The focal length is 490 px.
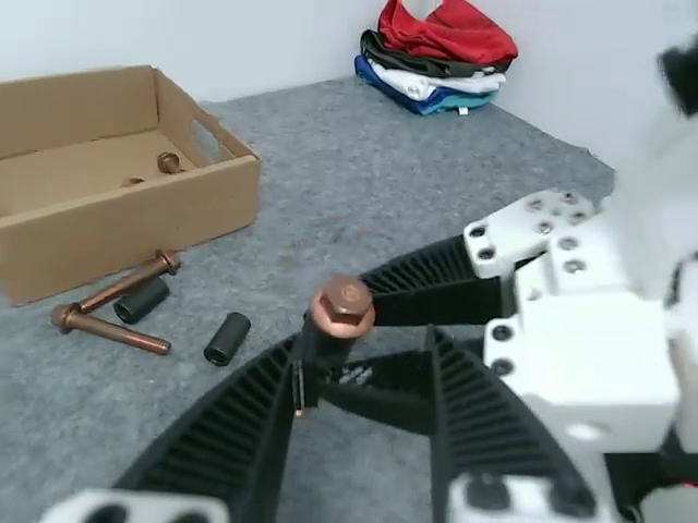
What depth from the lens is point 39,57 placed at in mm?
448

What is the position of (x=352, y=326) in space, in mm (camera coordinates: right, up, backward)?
(2, -20, -151)

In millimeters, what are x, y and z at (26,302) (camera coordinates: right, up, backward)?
(-213, -27, -328)

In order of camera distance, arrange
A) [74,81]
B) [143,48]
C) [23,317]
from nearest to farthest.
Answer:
1. [23,317]
2. [74,81]
3. [143,48]

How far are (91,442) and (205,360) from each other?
78 mm

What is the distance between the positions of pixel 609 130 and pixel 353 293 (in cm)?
62.1

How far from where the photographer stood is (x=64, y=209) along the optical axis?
0.31 meters

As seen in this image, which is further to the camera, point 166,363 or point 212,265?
point 212,265

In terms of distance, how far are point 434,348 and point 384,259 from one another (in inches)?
12.22

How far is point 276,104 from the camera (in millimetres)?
616

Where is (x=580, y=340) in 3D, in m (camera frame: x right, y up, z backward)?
(0.057, -0.019, -0.121)

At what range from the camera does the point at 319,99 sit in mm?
650

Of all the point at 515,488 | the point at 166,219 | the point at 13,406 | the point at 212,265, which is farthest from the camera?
the point at 212,265

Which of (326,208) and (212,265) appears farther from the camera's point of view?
(326,208)

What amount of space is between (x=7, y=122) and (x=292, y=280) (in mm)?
282

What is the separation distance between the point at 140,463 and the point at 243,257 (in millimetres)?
320

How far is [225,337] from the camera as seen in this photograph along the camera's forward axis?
1.041ft

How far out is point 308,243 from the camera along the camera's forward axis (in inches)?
16.76

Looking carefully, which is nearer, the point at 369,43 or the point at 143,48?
the point at 143,48

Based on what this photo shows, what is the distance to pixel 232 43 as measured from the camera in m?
0.57

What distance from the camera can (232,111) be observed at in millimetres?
582

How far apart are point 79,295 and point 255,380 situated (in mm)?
284

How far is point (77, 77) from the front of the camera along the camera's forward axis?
1.429 feet
